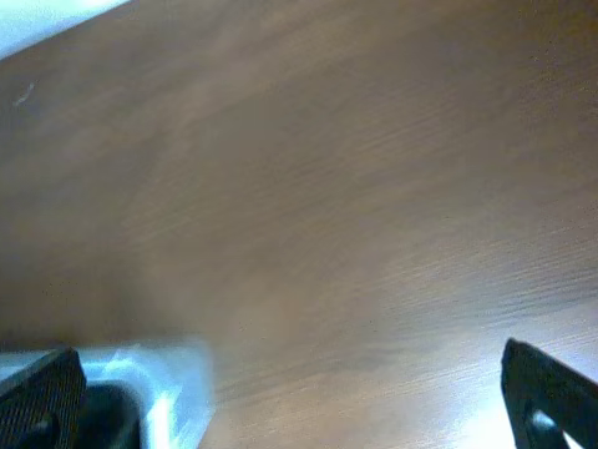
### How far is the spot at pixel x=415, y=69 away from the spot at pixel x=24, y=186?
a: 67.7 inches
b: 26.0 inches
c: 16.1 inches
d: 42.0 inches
c

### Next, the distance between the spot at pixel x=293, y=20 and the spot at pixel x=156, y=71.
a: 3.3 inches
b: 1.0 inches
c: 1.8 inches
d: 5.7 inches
d

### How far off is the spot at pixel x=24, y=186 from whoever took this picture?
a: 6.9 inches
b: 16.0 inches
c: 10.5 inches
b

